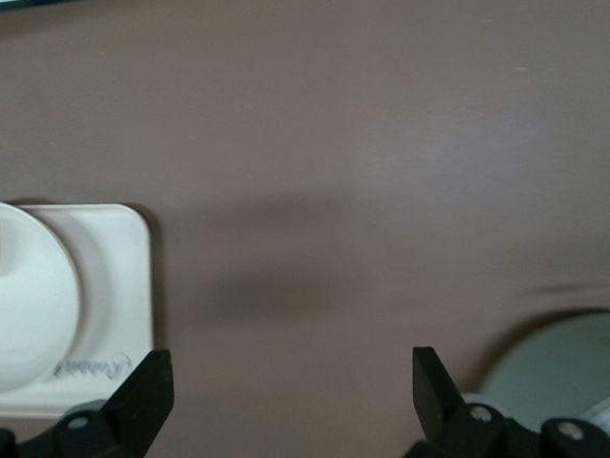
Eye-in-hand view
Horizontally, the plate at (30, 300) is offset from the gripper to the left.
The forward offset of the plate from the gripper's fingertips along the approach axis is 26 cm.
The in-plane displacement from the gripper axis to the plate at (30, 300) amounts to 29 cm to the left and 7 cm down.
